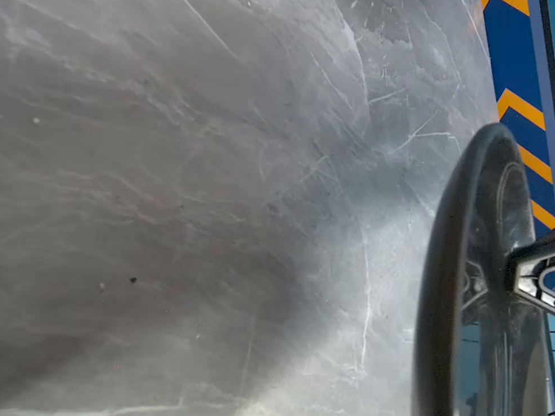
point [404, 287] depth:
28.0 cm
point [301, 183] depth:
21.5 cm
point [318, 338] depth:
20.9 cm
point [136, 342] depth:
14.6 cm
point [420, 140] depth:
32.7 cm
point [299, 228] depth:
20.9 cm
